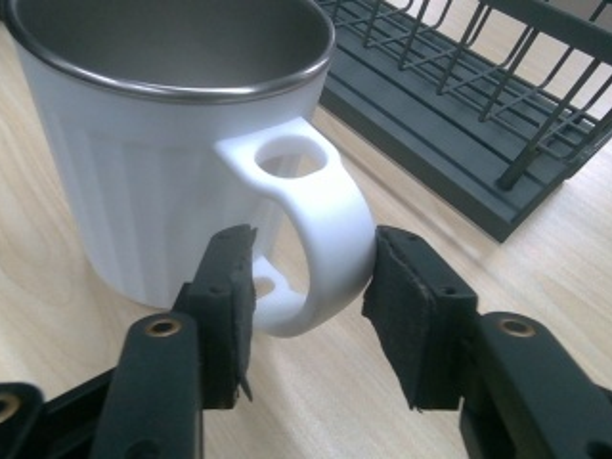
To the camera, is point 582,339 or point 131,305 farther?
point 582,339

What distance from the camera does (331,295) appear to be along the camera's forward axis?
0.088 metres

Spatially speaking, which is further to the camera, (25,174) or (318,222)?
(25,174)

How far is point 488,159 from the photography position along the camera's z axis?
0.800 feet

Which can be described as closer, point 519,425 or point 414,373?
point 519,425

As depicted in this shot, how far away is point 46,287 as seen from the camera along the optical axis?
0.516ft

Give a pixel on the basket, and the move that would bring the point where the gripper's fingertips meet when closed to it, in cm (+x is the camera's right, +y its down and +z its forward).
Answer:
(482, 115), offset (8.8, -6.4, 10.3)

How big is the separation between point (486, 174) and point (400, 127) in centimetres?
5.6

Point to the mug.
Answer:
[157, 173]

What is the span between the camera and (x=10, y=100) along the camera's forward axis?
0.723ft

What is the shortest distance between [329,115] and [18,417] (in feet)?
0.827

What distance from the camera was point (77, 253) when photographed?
0.170 m

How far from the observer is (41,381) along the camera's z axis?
13.6 centimetres

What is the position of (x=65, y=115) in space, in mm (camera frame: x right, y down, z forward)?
(-58, -27, 95)

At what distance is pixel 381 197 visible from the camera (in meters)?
0.235

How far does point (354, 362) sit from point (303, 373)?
0.073ft

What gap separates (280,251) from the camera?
0.641 feet

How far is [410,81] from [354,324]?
173 millimetres

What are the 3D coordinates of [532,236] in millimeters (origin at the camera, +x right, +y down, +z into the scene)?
(127, 4, 243)
